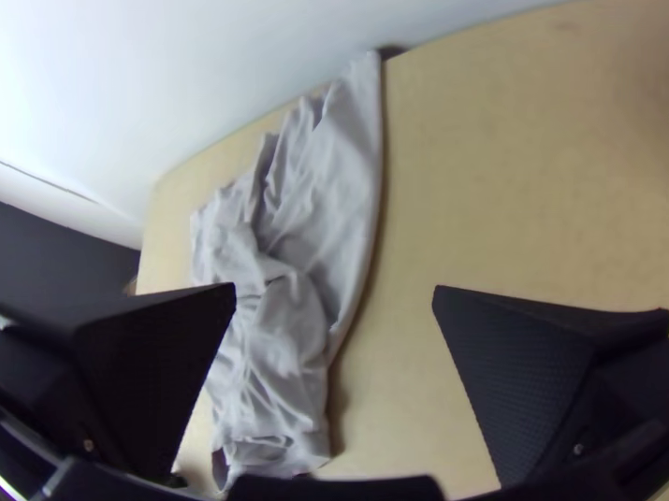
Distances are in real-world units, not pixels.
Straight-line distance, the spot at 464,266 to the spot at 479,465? 18.3 cm
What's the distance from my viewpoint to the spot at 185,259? 53.6 cm
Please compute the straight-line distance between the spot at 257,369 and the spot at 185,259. 32.0 cm
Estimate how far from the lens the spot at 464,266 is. 26.4 cm
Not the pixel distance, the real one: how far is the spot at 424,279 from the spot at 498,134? 15.6 cm
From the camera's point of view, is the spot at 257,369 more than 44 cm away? nope
